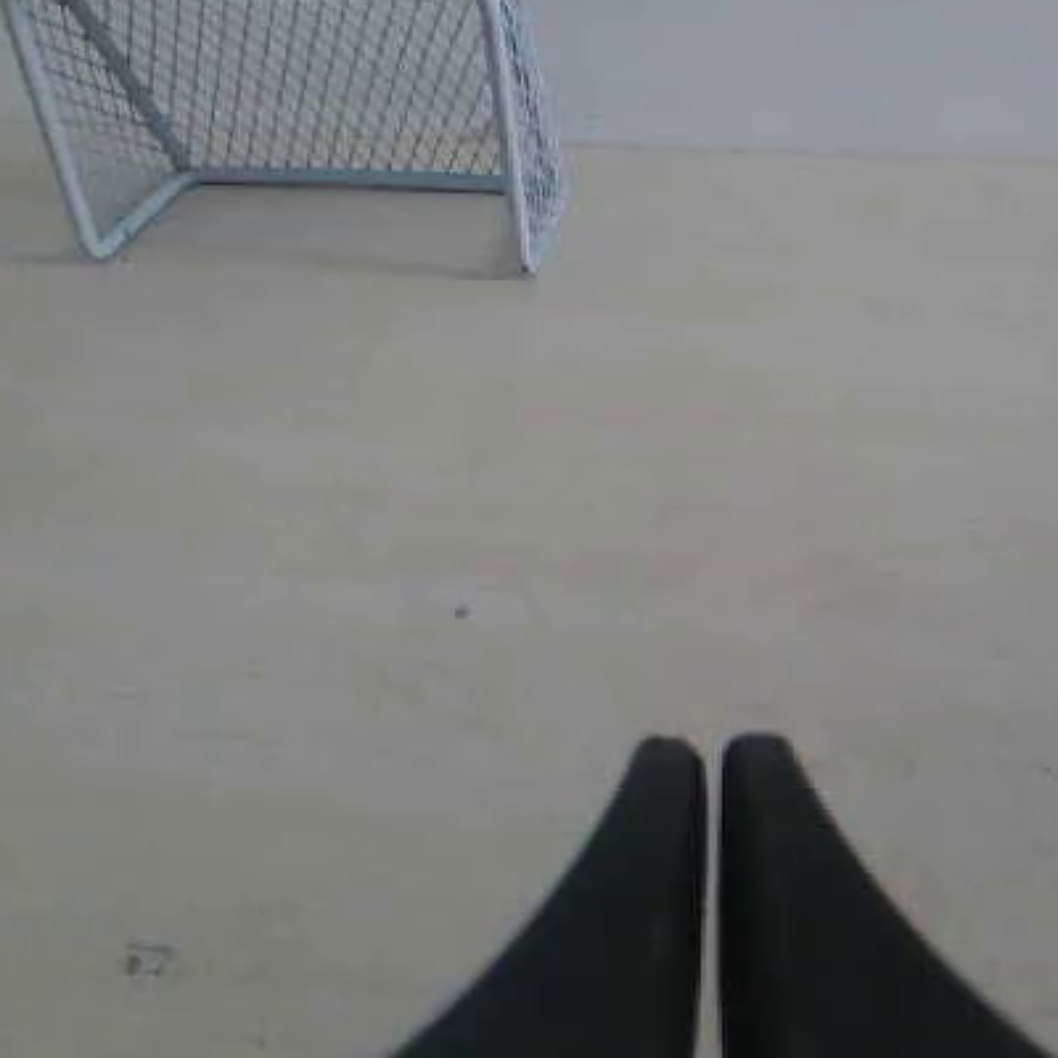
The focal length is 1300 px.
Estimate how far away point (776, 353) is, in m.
0.51
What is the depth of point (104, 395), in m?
0.49
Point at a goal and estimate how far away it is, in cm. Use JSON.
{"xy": [284, 109], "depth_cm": 66.9}
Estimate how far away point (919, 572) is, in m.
0.40
